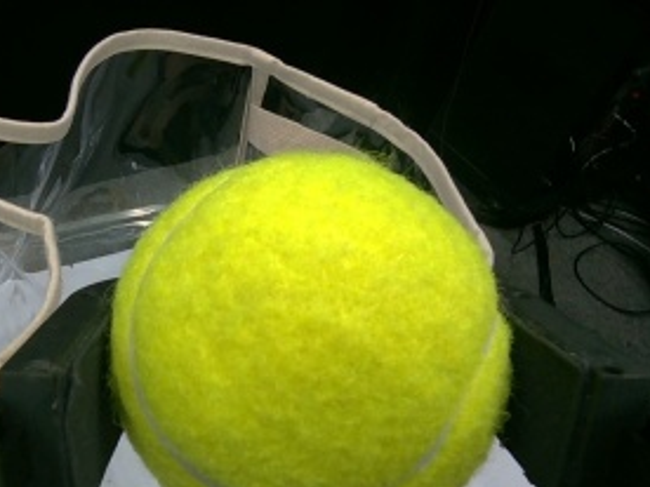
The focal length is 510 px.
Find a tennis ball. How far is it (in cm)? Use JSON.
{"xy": [309, 330], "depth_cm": 6.5}
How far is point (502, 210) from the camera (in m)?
1.558
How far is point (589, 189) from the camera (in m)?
1.633
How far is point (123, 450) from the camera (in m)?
0.340
